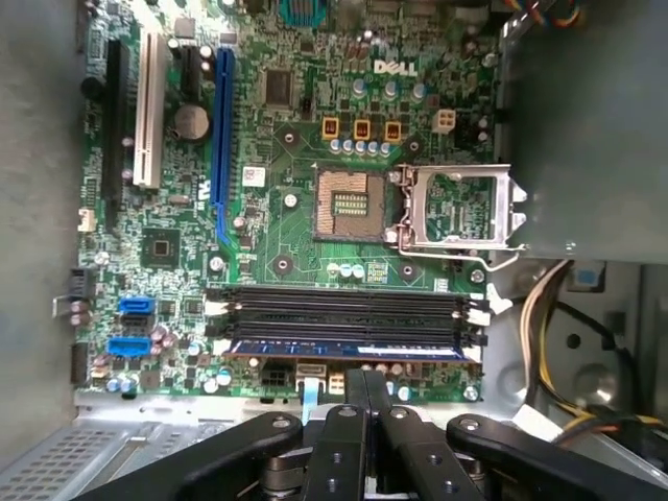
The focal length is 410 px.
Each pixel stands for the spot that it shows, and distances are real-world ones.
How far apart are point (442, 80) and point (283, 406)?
0.733 feet

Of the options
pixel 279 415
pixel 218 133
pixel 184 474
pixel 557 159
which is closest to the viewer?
pixel 184 474

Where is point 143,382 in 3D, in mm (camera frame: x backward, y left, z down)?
(-241, 112, 75)

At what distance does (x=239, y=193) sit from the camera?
24.5 cm

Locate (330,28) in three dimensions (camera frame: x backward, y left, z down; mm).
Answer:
(-245, 3, -136)

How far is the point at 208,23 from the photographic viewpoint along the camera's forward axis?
0.792ft

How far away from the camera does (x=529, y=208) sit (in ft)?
0.730

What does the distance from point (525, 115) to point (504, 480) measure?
0.668 ft

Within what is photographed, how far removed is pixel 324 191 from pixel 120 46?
141mm

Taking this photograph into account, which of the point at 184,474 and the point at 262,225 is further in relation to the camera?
the point at 262,225

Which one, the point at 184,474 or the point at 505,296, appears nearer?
the point at 184,474

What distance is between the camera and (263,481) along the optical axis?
10.2 centimetres

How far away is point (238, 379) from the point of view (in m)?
0.247

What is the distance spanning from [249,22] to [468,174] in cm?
15.7

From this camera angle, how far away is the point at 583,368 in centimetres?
26.8

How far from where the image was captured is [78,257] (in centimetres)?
24.0

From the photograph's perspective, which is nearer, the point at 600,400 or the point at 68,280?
the point at 68,280

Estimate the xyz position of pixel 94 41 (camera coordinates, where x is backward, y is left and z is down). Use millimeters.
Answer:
(-238, 140, -125)

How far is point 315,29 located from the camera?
245 mm

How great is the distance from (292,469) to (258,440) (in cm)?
1.3

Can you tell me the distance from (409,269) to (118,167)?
7.08 inches

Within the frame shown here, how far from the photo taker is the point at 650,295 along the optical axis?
0.861ft

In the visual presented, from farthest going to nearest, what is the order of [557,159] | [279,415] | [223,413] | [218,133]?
[223,413] → [218,133] → [557,159] → [279,415]
